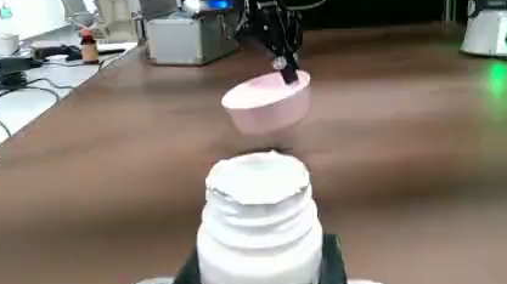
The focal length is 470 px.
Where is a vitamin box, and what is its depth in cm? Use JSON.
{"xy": [259, 273], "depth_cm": 11.3}
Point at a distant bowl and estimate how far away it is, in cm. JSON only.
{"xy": [265, 102], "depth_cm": 60.1}
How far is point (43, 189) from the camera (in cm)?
54.3
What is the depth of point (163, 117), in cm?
78.7
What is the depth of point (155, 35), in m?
1.23
